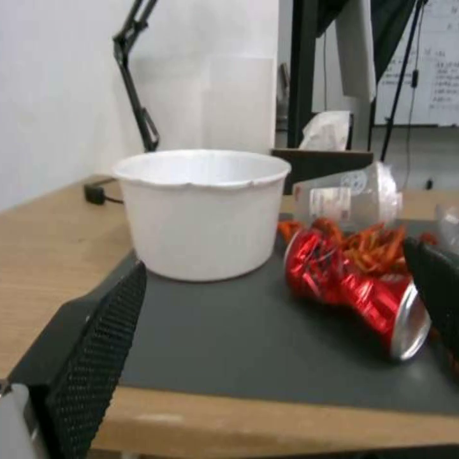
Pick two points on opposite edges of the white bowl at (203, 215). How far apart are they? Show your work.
True size ≈ 17.9 cm
Edges: (126, 215), (278, 215)
Size in the image = 278 - 126 = 152 px
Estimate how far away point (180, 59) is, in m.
0.76
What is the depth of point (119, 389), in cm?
21.9
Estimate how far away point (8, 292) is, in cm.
33.0
